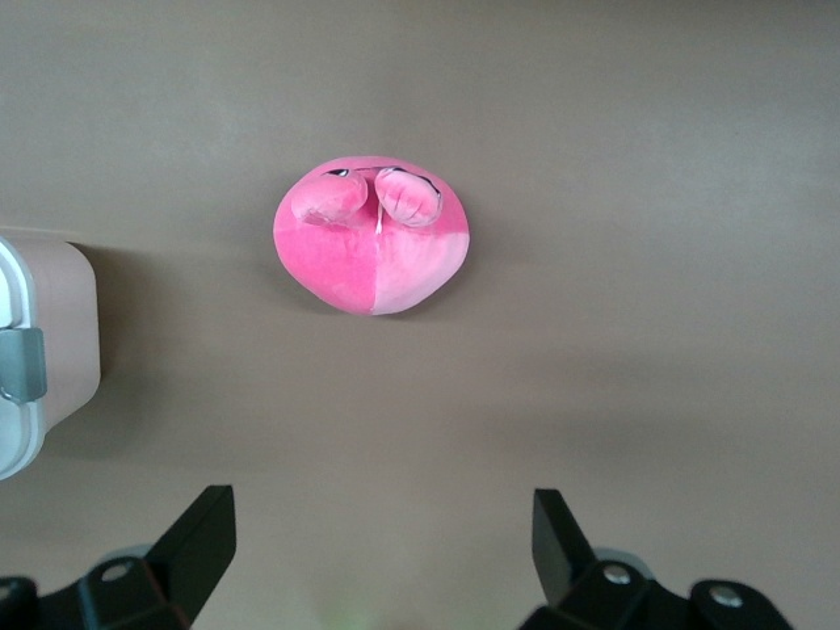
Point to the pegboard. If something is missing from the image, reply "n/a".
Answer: n/a
Does the hand's line of travel pass the toy at (374,243) at a distance of 40 mm or less? (Y/N)
If something is missing from the image, reply "n/a".
Answer: N
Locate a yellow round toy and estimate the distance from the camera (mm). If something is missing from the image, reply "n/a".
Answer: n/a
